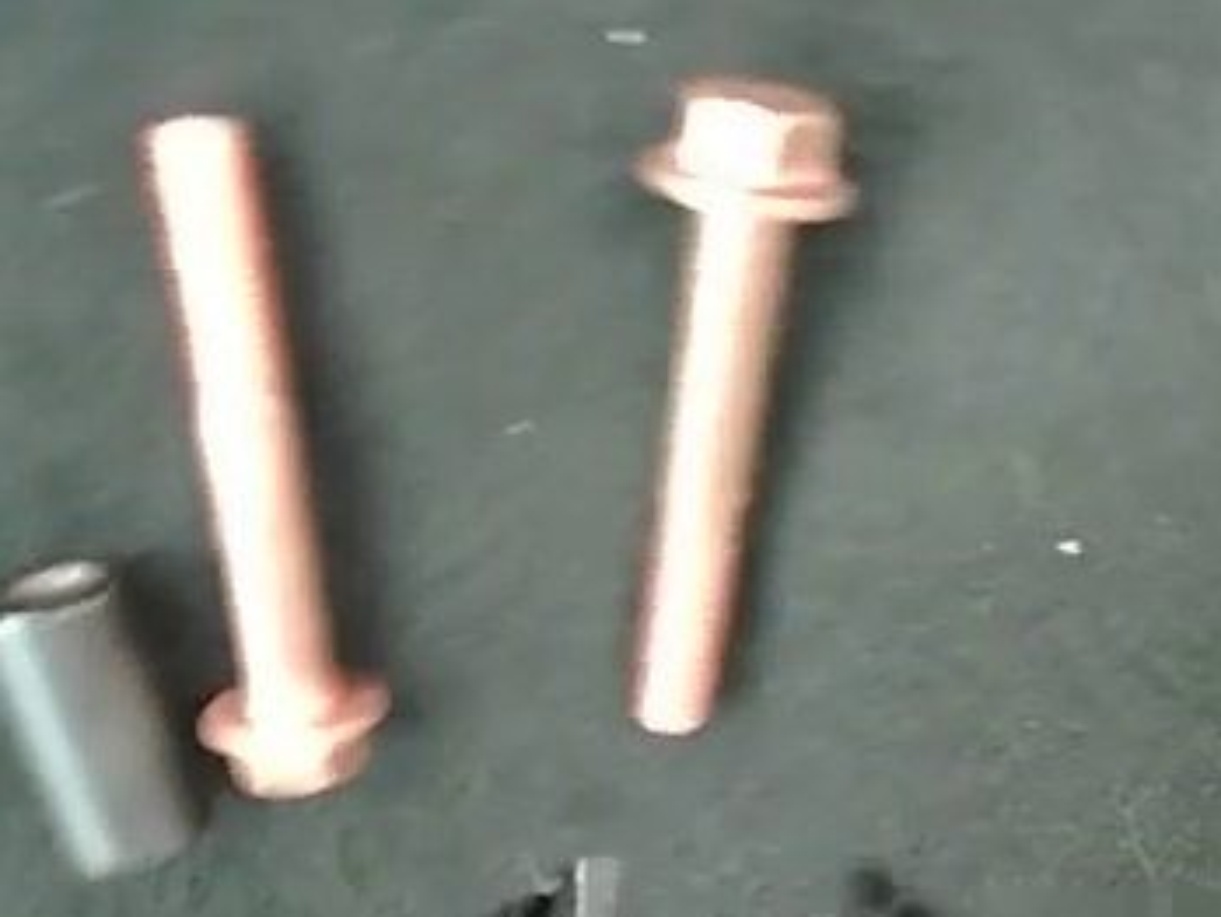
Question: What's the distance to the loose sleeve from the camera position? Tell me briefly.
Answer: Roughly 0.187m from the viewpoint.

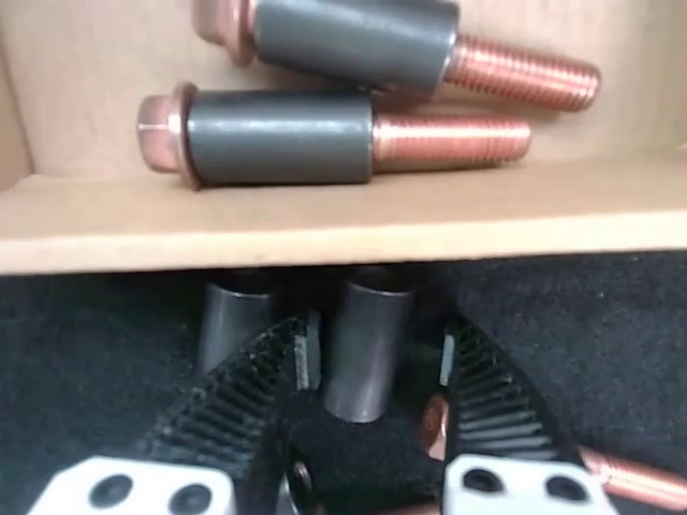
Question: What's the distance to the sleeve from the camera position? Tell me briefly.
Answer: Roughly 0.116m from the viewpoint.

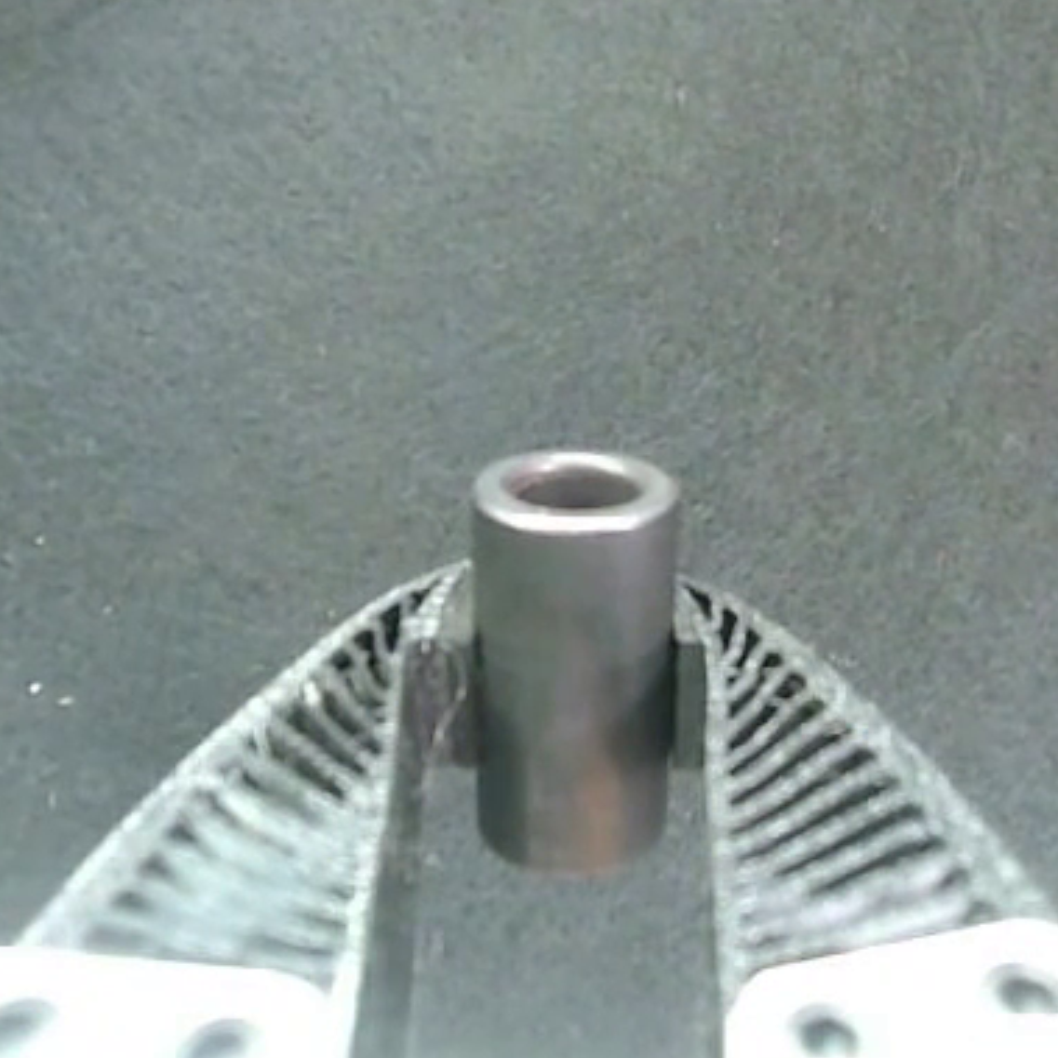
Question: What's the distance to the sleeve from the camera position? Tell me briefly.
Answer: Roughly 0.117m from the viewpoint.

